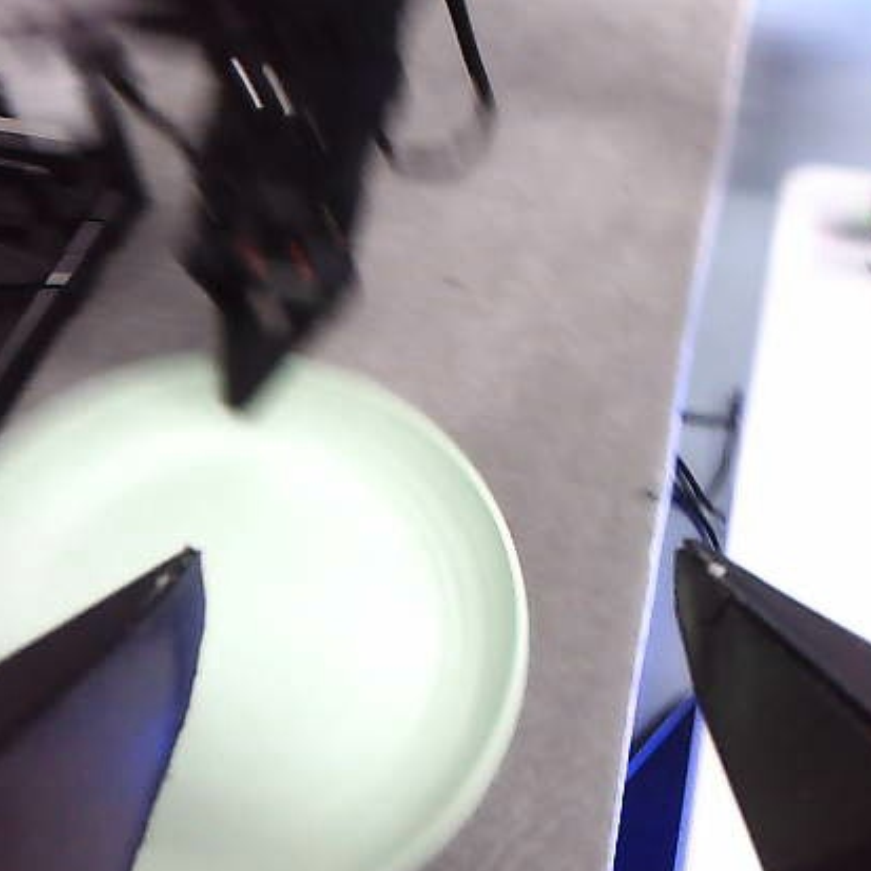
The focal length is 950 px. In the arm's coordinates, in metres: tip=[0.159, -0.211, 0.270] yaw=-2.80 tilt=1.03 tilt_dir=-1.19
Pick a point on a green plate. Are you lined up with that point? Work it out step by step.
Green plate: pixel (323, 614)
Where the gripper would land, going straight down: below the image
Error right in the image ≈ -0.061 m
Error up in the image ≈ 0.100 m
Image right, in the arm's axes = (cos(yaw), sin(yaw)) = (cos(-2.80), sin(-2.80)) = (-0.942, -0.335)
Image up, in the arm's axes = (-sin(yaw), cos(yaw)) = (0.335, -0.942)
Move = error right × image right + error up × image up = -0.061 × (-0.942, -0.335) + 0.100 × (0.335, -0.942) = (0.091, -0.074) m
Target = tip + move = (0.159, -0.211) + (0.091, -0.074) = (0.250, -0.285) m
Length of the move = √(0.091² + (-0.074)²) = 0.117 m
Lined up (within 0.02 m)? 0.117 ≥ 0.02, so no
